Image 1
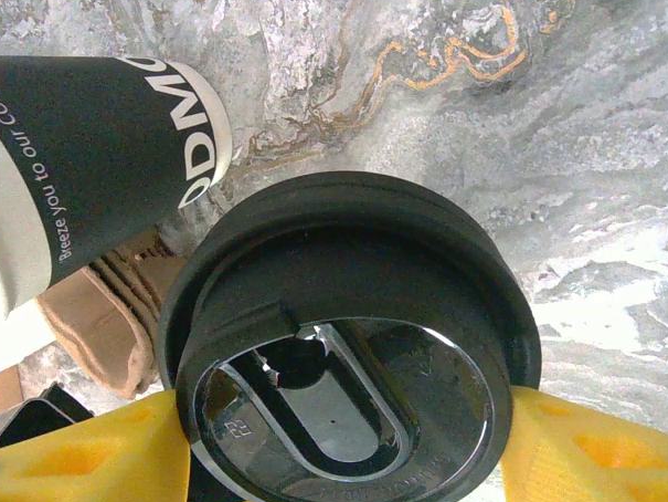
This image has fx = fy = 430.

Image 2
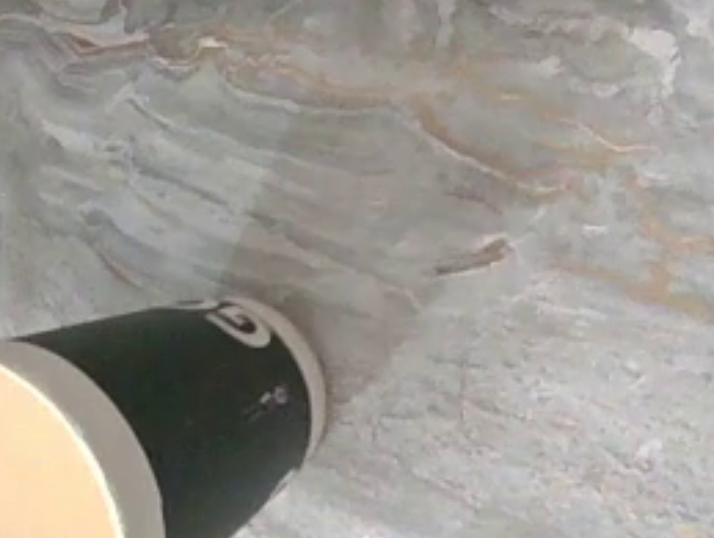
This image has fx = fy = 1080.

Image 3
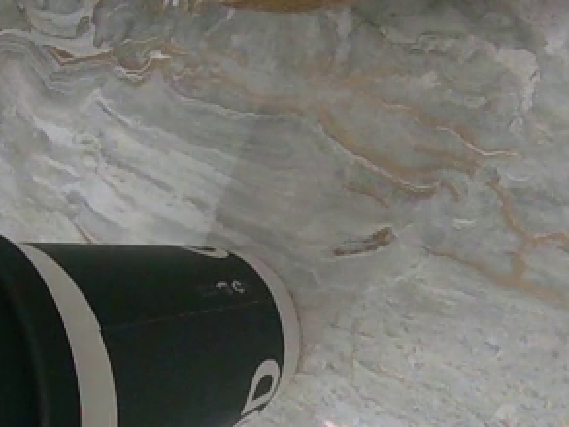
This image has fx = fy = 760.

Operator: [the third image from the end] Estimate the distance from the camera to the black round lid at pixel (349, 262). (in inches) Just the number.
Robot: 3.0
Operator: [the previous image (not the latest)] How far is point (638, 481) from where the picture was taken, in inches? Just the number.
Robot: 11.1
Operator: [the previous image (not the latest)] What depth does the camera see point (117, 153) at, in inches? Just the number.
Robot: 14.7
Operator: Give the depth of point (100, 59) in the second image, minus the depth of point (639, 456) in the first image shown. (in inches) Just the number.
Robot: 12.1
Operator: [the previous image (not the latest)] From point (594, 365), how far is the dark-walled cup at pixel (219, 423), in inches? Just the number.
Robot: 3.9
